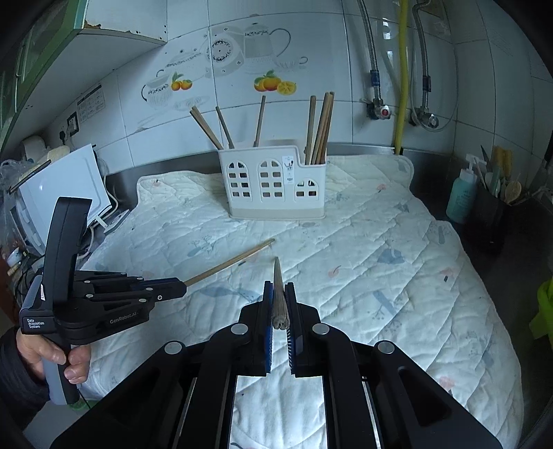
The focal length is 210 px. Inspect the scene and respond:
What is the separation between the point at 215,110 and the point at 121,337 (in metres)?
0.520

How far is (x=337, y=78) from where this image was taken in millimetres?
382

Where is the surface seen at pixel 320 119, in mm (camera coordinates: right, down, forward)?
(65, -166, 269)

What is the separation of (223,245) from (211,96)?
0.378 meters

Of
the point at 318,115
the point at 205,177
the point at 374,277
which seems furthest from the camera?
the point at 205,177

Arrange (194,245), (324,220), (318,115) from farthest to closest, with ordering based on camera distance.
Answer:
1. (318,115)
2. (324,220)
3. (194,245)

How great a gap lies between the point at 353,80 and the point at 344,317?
1.622 ft

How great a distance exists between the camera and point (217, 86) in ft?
1.370

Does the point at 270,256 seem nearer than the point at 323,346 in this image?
No

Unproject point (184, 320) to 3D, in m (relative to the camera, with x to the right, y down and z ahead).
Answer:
(-0.114, 0.106, 0.232)

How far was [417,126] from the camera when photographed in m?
0.405

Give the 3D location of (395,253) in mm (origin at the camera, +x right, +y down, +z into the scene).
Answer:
(185, 29, 292)

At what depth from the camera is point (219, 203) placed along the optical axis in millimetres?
492

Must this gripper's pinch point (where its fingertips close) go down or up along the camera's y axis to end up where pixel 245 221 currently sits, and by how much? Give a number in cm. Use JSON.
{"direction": "up", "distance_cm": 6.3}

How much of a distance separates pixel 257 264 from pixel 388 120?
1.519 feet

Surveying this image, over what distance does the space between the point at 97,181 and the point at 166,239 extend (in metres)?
0.408

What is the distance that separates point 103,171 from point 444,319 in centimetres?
97.1

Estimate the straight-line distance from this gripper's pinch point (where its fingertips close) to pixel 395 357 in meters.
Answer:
0.083

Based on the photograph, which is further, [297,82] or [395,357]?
[297,82]

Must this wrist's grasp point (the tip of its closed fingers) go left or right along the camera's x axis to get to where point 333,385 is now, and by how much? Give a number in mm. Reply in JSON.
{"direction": "right", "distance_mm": 16}

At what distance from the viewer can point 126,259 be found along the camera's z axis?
339 millimetres

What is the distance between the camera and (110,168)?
0.563 m

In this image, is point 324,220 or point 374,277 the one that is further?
point 324,220

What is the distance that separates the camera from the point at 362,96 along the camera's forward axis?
0.399 meters

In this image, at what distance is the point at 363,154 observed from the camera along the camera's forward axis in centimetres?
45.9

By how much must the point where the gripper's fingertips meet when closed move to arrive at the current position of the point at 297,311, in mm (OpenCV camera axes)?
(9, -1, -35)

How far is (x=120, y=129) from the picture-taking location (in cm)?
48.2
